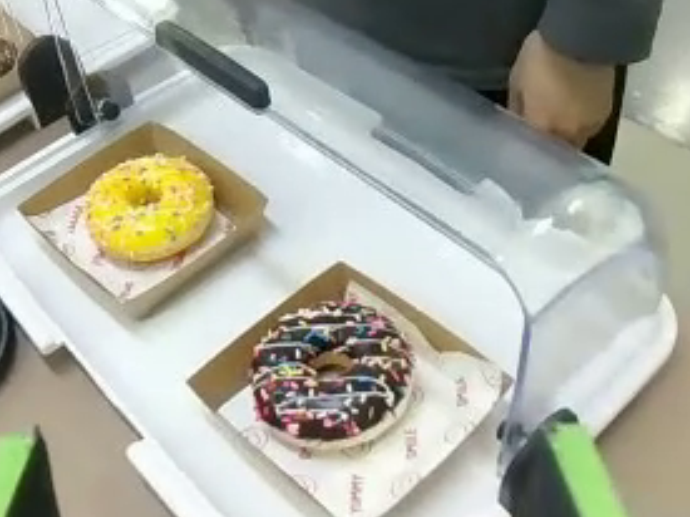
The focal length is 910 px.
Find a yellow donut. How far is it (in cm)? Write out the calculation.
Location: (151, 207)
Edges: (89, 209), (212, 209)
Size in the image = 212 - 89 = 123 px
Real size ≈ 8.7 cm
Distance = focal length · real size / size in the image = 910 · 8.7 / 123 = 64.4 cm
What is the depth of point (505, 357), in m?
0.518
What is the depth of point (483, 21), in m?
0.746
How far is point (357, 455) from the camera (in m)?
0.477
